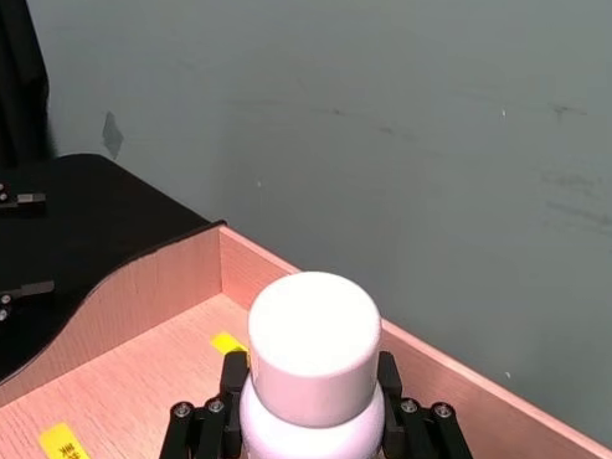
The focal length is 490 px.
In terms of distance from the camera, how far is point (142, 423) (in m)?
0.251

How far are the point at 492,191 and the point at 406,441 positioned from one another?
248 millimetres

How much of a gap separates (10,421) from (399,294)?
30.6 centimetres

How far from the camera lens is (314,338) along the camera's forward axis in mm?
118

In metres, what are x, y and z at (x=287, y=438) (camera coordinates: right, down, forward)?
(-0.005, 0.052, 0.121)

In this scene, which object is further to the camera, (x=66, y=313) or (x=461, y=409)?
(x=66, y=313)

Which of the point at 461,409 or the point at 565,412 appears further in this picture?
the point at 565,412

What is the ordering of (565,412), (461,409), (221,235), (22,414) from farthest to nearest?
(565,412) > (221,235) > (22,414) > (461,409)

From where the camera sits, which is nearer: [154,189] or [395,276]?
[395,276]

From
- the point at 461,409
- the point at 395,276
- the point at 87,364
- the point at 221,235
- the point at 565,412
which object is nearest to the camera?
the point at 461,409

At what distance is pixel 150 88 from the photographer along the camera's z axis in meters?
0.614

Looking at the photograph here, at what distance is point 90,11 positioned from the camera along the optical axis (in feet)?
2.151

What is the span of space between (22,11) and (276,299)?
2.917 feet

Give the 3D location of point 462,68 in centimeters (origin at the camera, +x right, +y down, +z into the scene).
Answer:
(10.5, -10.8, 32.8)

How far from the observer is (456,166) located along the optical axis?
1.168 ft

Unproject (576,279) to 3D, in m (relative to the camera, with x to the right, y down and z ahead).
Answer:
(0.176, 0.033, 0.325)

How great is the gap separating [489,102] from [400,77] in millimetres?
70

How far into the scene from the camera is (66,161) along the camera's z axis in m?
0.750

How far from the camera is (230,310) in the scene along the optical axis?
0.332 m

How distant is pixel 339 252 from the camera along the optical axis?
0.475 m

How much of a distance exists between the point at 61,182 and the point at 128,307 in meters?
0.479

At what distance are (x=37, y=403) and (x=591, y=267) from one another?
0.337m

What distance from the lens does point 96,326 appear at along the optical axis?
280 mm
